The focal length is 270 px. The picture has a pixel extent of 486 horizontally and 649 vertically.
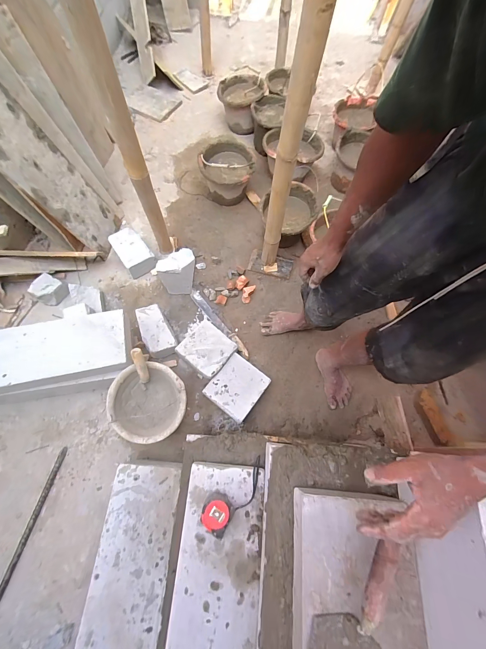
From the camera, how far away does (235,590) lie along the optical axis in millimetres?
653

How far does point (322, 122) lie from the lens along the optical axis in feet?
5.918

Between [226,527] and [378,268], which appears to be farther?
[226,527]

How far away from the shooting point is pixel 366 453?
621 mm

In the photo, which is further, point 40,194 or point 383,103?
point 40,194

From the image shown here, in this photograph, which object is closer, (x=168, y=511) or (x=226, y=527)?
(x=226, y=527)

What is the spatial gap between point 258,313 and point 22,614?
51.14 inches

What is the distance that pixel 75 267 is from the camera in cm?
131.3

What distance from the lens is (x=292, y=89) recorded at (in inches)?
24.32

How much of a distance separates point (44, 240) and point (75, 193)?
0.392 metres

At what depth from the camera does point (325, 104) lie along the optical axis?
2.001 m

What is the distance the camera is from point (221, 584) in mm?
655

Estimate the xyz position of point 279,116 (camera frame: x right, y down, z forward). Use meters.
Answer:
(0.216, -1.236, 1.609)

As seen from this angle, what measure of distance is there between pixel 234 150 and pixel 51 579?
76.72 inches

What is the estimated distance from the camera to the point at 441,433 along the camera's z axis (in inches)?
45.76

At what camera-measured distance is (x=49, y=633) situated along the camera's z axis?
2.740 ft

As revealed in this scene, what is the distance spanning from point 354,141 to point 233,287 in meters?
1.118

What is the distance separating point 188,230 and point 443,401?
1484 mm

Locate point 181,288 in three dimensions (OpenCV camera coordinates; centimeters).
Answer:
(-27.8, -16.1, 122.6)

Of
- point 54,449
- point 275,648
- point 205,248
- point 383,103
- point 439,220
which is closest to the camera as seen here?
point 383,103

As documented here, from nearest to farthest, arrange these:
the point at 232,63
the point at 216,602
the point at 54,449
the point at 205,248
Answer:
the point at 216,602, the point at 54,449, the point at 205,248, the point at 232,63

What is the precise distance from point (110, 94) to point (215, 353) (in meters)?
0.832

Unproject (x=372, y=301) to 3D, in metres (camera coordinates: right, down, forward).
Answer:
(0.305, -0.054, 0.637)
